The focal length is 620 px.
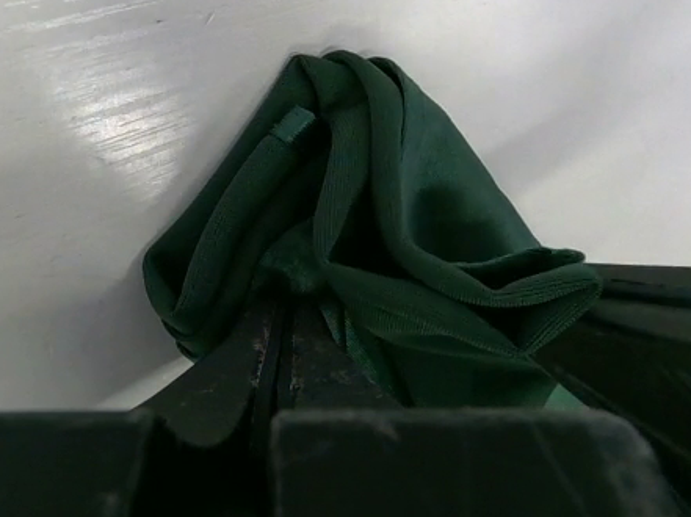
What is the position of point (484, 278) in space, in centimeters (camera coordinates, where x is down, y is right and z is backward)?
(0.4, 2.7, -12.3)

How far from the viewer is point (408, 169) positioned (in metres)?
0.134

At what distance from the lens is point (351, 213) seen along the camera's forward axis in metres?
0.124

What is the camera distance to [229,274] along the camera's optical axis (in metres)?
0.129

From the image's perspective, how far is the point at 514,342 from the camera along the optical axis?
4.73 inches

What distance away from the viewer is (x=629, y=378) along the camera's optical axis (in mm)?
126

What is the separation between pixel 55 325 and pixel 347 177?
6.6 cm

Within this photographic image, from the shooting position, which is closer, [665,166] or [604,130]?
[604,130]

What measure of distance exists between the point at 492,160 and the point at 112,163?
0.117 metres

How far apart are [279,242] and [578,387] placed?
0.072 metres

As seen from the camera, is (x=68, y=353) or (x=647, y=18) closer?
(x=68, y=353)

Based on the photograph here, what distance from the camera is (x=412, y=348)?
5.18 inches

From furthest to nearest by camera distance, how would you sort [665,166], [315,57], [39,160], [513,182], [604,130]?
[665,166], [604,130], [513,182], [315,57], [39,160]

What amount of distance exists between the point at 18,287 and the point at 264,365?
5.3 cm

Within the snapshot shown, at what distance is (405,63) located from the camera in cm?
15.0

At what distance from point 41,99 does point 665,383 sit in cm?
12.6

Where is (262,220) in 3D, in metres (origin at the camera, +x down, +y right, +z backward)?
(-0.008, -0.018, -0.129)

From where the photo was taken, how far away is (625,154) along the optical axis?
24.0cm

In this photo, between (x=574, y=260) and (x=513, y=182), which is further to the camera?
(x=513, y=182)

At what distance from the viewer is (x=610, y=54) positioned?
0.673ft

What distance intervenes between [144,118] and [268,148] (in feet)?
0.084

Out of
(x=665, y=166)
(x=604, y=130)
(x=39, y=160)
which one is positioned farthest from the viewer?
(x=665, y=166)

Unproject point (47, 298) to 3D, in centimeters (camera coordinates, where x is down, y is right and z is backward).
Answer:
(0.8, -5.8, -11.7)
